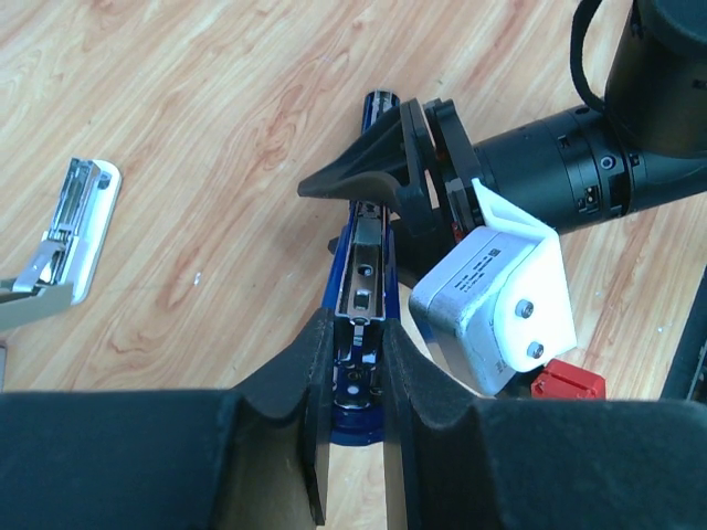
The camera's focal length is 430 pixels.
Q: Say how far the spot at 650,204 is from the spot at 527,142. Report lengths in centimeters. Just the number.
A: 6.0
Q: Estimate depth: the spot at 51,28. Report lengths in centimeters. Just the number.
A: 34.1
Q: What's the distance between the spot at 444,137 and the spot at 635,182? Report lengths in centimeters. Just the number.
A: 8.4
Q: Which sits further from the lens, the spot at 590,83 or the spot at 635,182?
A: spot at 590,83
